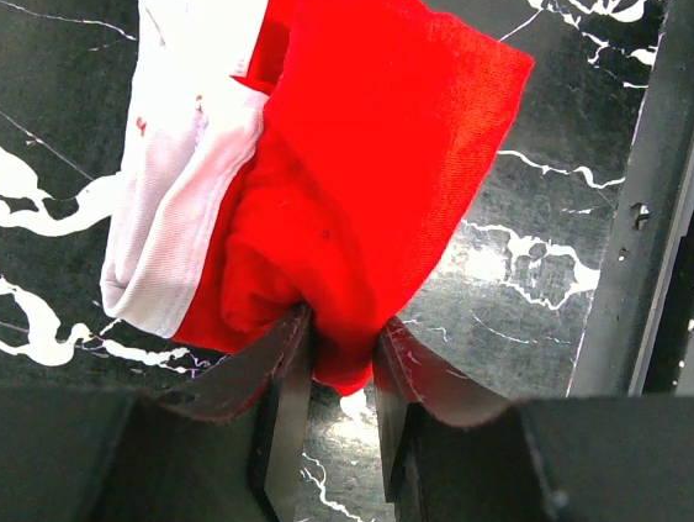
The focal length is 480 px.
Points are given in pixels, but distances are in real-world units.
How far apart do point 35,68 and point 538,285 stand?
7.04 inches

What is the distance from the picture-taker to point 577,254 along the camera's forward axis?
0.176 m

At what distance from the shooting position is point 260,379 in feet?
0.281

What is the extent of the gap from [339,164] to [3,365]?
0.124 meters

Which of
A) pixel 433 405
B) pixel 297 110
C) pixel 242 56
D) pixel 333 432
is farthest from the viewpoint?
pixel 333 432

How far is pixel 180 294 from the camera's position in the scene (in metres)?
0.127

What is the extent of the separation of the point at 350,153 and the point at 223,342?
6.9cm

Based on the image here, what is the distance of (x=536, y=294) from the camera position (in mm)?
174

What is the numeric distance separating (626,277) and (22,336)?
0.223 metres

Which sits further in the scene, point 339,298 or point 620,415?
point 339,298

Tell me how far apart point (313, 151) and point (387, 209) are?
21 mm

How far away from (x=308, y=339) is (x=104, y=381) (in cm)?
7.3

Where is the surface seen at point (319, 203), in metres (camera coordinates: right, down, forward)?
(-0.006, -0.014, 0.115)

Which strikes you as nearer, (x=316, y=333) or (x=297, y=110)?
(x=297, y=110)

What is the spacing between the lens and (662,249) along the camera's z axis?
20.0 cm

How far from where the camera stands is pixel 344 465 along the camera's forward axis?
0.167 m

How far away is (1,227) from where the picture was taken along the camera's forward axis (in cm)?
14.3

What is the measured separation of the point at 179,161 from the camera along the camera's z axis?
12.6cm

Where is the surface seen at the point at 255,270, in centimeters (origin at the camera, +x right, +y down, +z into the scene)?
(-2.4, 0.3, 12.6)

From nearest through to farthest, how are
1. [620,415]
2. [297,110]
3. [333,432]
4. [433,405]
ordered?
[620,415]
[433,405]
[297,110]
[333,432]

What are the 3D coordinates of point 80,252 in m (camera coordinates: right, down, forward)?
(-0.083, -0.003, 0.148)

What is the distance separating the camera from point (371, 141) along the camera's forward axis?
104 mm
